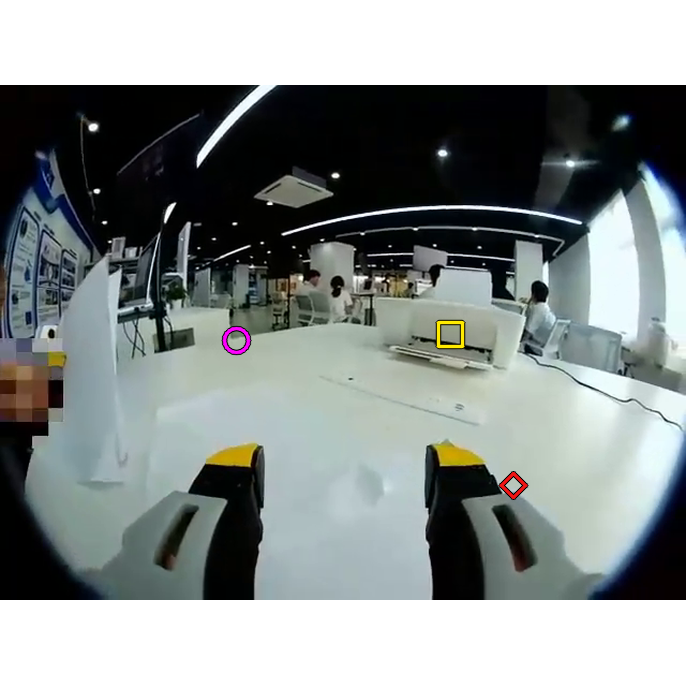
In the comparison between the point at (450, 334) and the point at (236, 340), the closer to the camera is the point at (450, 334).
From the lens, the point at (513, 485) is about 0.135 meters away.
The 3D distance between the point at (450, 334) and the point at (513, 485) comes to 0.473 meters.
